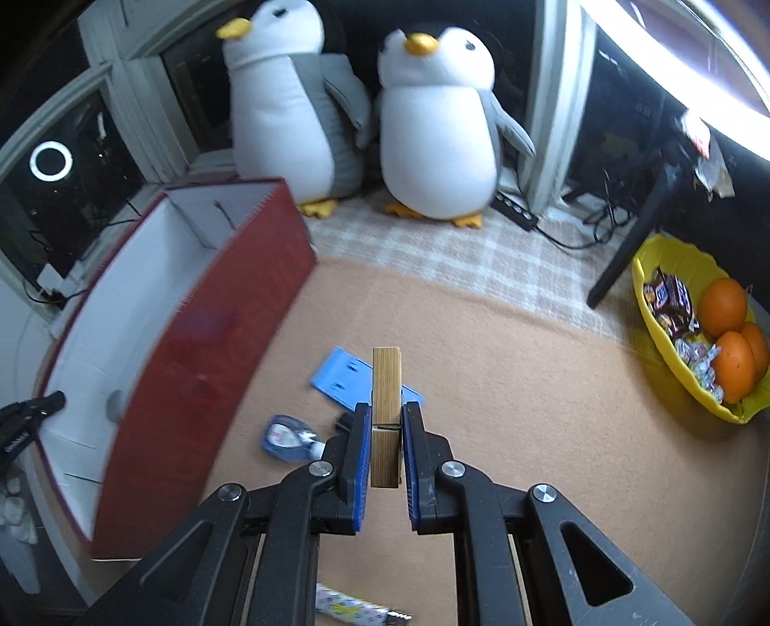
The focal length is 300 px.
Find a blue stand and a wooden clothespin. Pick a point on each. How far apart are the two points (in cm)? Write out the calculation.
Blue stand: at (340, 378), depth ≈ 22.1 cm
Wooden clothespin: at (386, 405), depth ≈ 11.5 cm
Offset across the image ≈ 3.6 cm
Depth offset = 22.1 - 11.5 = 10.6 cm
Total distance = √(offset across the image² + depth offset²) = √(3.6² + 10.6²) = 11.2 cm
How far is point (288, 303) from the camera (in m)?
0.255
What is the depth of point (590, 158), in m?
0.231
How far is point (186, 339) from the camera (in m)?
0.152
